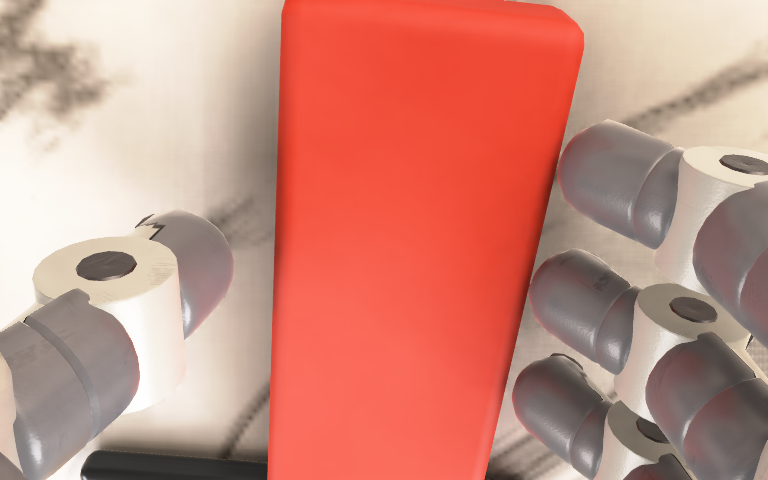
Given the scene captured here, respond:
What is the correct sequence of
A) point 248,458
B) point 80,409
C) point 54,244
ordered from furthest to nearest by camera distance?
point 248,458, point 54,244, point 80,409

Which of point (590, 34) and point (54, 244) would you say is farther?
point (54, 244)

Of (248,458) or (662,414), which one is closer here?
(662,414)

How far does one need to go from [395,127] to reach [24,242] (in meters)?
0.113

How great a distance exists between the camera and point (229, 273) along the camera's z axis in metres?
0.154

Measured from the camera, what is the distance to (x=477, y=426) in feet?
0.569

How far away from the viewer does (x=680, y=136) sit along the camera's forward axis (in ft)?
0.534

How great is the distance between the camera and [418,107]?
0.448 feet

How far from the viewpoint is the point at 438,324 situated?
160mm

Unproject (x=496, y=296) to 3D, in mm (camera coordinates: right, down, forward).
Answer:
(26, 13, 156)

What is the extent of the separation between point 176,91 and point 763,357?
0.534 ft

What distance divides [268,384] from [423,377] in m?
0.058

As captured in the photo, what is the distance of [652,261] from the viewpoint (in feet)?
0.585

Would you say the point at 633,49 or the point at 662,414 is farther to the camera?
the point at 633,49

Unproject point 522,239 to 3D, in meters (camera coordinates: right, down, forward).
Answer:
(0.030, 0.000, 0.149)

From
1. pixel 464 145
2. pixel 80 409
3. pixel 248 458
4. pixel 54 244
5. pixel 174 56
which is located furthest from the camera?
pixel 248 458

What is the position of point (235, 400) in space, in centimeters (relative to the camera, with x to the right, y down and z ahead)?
(-4.5, 4.9, 20.7)

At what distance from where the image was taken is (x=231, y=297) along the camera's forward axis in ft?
0.625

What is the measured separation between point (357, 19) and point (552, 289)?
0.229 feet

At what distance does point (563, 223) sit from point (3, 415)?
130mm

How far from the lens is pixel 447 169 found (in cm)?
14.2

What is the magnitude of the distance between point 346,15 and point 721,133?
95 millimetres

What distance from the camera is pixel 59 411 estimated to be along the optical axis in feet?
0.349
